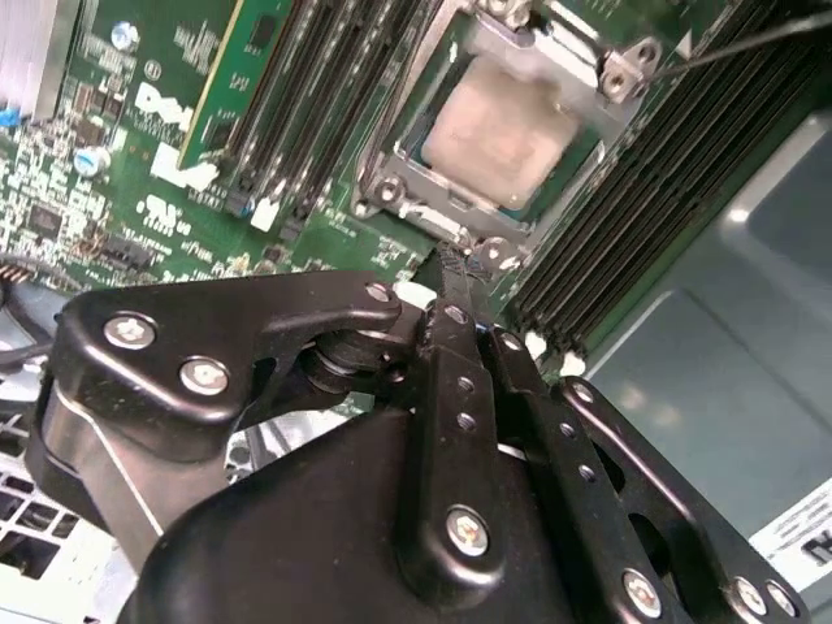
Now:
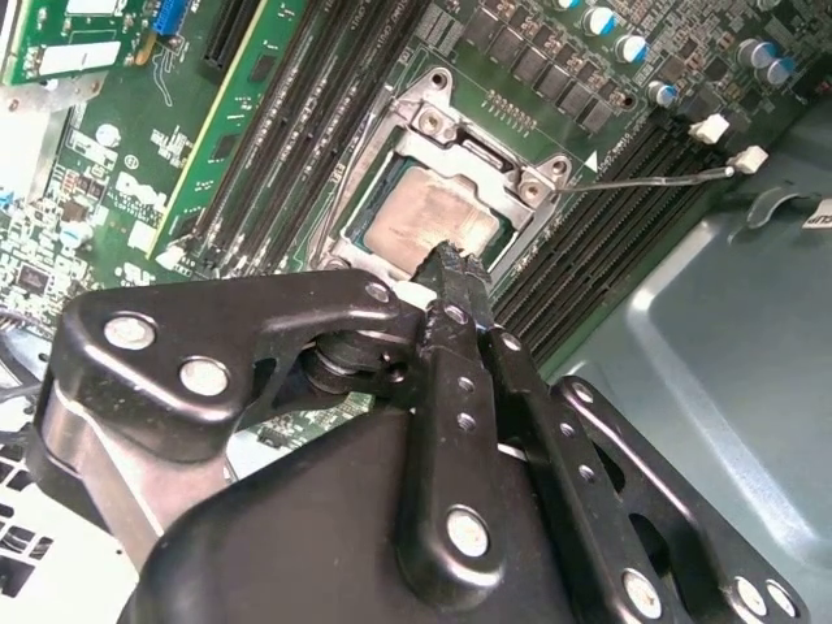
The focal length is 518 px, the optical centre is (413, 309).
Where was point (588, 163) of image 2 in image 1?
[680, 46]
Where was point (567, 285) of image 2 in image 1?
[650, 202]
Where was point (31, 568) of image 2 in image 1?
[56, 548]
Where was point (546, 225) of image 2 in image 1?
[629, 128]
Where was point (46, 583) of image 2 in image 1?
[72, 563]
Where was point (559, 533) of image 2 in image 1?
on the gripper
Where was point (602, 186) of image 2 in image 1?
[711, 58]
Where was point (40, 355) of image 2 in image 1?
[56, 316]
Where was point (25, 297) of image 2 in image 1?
[37, 242]
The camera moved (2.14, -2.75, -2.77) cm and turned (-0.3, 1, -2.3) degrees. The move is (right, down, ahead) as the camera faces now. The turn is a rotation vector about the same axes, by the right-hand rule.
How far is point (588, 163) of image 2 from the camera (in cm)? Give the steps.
Match in image 1: (680, 46)
Lens distortion: small
With the camera's turn undone = (680, 46) rotated by (0.3, -1, 2.3) degrees = (680, 56)
Shift in y = 56 − 163 = -107 px
Pixels from centre = 56 − 309 = -253 px
Depth = (focal length × move down − pixels from centre × move ahead) ÷ shift = (518 × (-2.75) − (-253) × (-2.77)) ÷ (-107) = (-1424.5 − 700.81) ÷ (-107) = -2125.31 ÷ (-107) = 19.9 cm
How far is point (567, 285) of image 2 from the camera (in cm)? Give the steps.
Match in image 1: (650, 202)
Lens distortion: small
With the camera's turn undone = (650, 202) rotated by (0.3, -1, 2.3) degrees = (644, 209)
Shift in x = 644 − 567 = 77 px
Pixels from centre = 644 − 413 = 231 px
Depth = (focal length × move right − pixels from centre × move ahead) ÷ shift = (518 × 2.14 − 231 × (-2.77)) ÷ 77 = (1108.52 − (-639.87)) ÷ 77 = 1748.39 ÷ 77 = 22.7 cm
